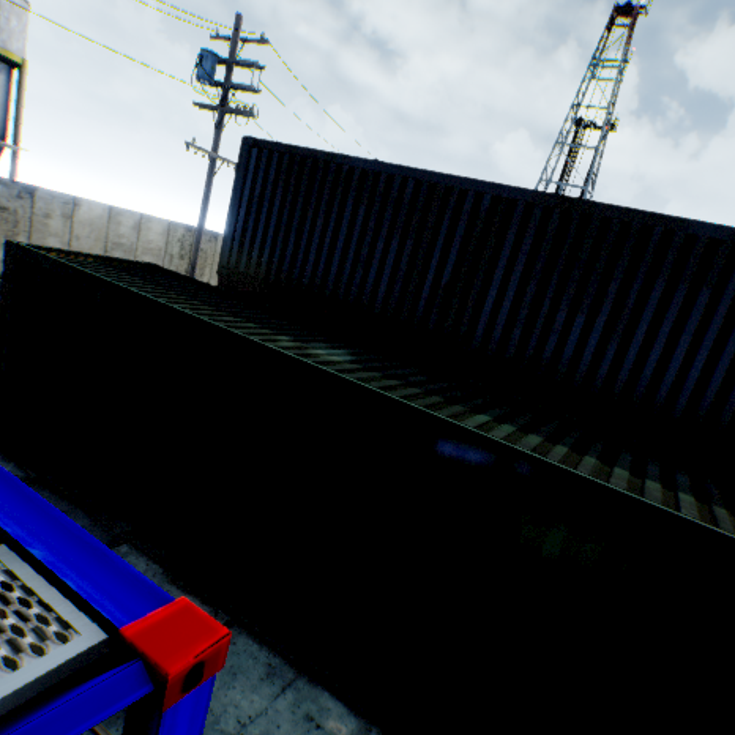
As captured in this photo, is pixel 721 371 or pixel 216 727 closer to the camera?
pixel 216 727

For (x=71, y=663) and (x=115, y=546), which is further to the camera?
(x=115, y=546)

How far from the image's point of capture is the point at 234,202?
11424 mm

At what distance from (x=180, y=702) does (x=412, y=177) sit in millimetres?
9120

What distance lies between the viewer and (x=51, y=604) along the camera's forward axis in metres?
1.50

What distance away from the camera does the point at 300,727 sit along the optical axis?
14.8 ft

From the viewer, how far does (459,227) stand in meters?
8.90

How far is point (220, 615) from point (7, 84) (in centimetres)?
3590

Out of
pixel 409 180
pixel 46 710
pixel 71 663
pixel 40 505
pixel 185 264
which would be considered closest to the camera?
pixel 46 710

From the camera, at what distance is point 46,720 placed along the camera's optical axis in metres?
1.20

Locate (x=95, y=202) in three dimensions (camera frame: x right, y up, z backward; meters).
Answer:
(-9.16, 5.53, -17.85)

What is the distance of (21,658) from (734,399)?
8309mm

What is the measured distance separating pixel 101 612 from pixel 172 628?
0.21 m

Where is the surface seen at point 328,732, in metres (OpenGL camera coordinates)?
(-0.35, -3.40, -4.53)

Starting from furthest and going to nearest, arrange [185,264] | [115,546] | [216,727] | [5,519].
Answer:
[185,264] > [115,546] > [216,727] > [5,519]

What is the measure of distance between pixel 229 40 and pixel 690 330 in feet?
49.5

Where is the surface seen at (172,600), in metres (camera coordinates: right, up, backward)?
(-0.62, -0.75, -1.60)

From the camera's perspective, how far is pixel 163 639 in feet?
4.67

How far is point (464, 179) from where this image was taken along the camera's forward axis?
8.81m

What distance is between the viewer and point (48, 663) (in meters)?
1.31

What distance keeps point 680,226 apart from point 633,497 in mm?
5129

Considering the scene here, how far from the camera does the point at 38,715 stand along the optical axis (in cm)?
122
